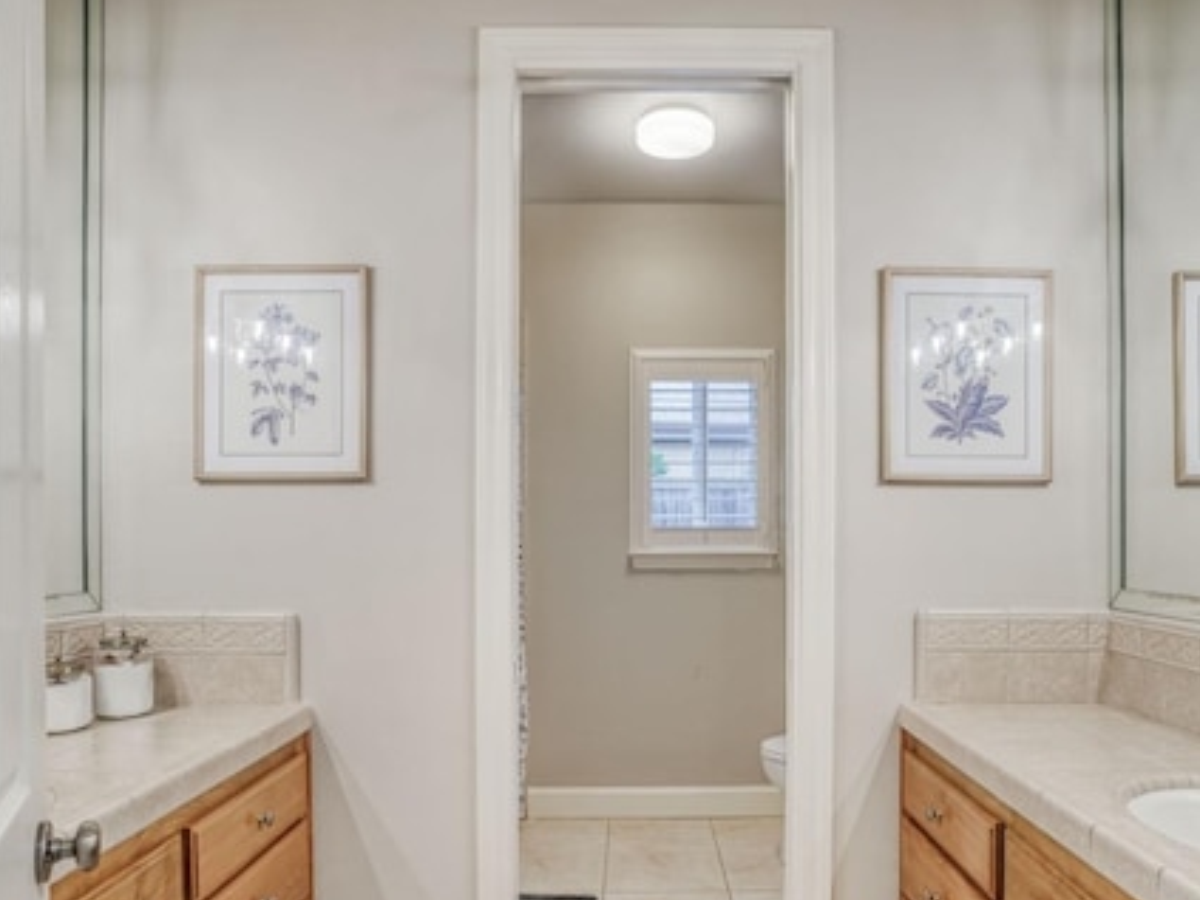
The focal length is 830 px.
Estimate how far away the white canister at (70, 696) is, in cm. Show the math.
Opposite edges: (67, 657), (67, 733)
True size ≈ 16.0 cm
Apparent size = 733 - 657 = 76 px
Distance from the camera = focal length · true size / apparent size = 830 · 16.0 / 76 = 174.7 cm
